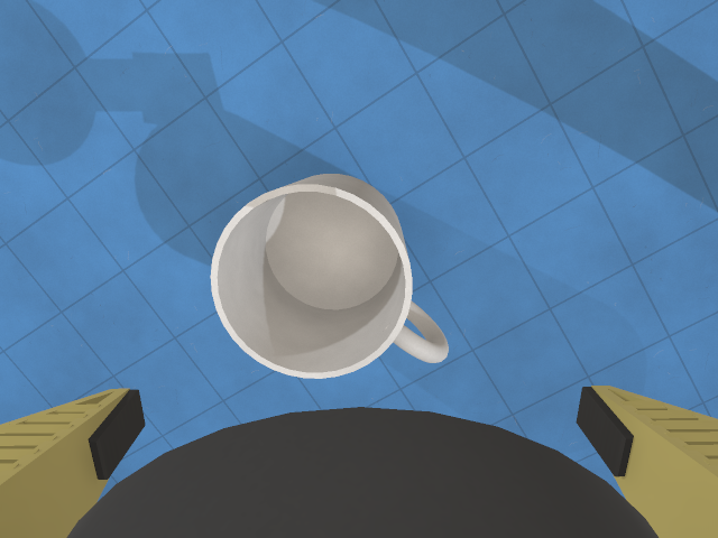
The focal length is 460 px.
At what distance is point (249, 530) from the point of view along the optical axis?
32 millimetres

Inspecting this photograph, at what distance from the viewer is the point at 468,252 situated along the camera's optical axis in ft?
0.923

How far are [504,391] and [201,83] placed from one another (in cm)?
27.0

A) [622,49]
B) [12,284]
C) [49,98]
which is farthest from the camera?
[12,284]

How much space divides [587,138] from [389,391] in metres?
0.198

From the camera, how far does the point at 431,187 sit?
0.894ft

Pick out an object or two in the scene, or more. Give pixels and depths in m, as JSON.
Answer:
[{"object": "mug", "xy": [320, 280], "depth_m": 0.286}]

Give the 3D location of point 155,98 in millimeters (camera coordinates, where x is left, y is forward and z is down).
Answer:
(120, 267, -100)

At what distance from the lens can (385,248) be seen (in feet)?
0.915

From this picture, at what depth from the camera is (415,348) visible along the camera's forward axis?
214 millimetres

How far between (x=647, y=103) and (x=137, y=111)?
0.962ft

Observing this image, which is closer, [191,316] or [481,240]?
[481,240]

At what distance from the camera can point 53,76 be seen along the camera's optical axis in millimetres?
267

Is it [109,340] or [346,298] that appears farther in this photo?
[109,340]

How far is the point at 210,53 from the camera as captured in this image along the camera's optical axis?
0.852 ft

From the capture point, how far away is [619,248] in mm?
276

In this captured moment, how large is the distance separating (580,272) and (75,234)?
0.319m

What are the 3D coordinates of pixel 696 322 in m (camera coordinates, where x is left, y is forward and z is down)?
(-0.211, 0.285, 0.033)
